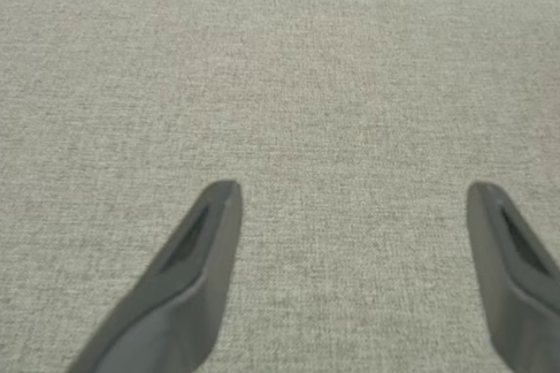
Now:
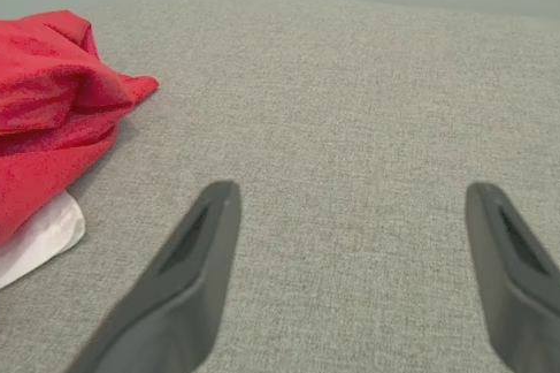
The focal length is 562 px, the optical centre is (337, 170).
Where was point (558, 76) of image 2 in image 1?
[383, 12]
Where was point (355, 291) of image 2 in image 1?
[78, 344]
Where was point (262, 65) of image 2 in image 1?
[5, 18]
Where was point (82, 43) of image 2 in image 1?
out of view
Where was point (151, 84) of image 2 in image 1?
out of view
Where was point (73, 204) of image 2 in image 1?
out of view
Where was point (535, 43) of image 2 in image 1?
out of view
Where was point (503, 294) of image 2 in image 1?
on the gripper
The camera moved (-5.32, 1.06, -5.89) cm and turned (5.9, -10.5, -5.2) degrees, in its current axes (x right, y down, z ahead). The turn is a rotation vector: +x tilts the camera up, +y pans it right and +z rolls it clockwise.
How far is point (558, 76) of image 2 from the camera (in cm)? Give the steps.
Match in image 1: (383, 12)
Lens distortion: small
Corrected for the turn = (383, 12) rotated by (-5.9, 10.5, 5.2) degrees = (499, 78)
Disparity in x = 499 - 558 = -59 px
Pixels from centre = 499 - 337 = 162 px
Depth = (focal length * move right - pixels from centre * move ahead) / disparity = (562 * (-5.32) - 162 * (-5.89)) / (-59) = (-2989.84 - (-954.18)) / (-59) = -2035.66 / (-59) = 34.5 cm
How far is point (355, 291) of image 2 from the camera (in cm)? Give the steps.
Match in image 1: (78, 344)
Lens distortion: small
Corrected for the turn = (78, 344) rotated by (-5.9, 10.5, 5.2) degrees = (171, 376)
Disparity in x = 171 - 355 = -184 px
Pixels from centre = 171 - 337 = -166 px
Depth = (focal length * move right - pixels from centre * move ahead) / disparity = (562 * (-5.32) - (-166) * (-5.89)) / (-184) = (-2989.84 - 977.74) / (-184) = -3967.58 / (-184) = 21.6 cm
